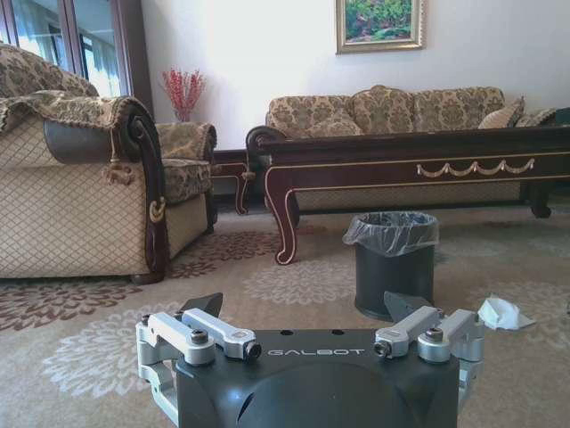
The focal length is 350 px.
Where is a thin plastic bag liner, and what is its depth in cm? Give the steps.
Location: (393, 234)
Opposite edges: (345, 234), (438, 234)
Apparent span = 438 - 345 = 93 px
True span ~ 24.2 cm
Distance from the camera = focal length * true span / apparent span = 350 * 24.2 / 93 = 91.1 cm
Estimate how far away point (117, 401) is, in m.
0.670
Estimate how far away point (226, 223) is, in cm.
243.1
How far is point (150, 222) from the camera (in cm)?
127.2
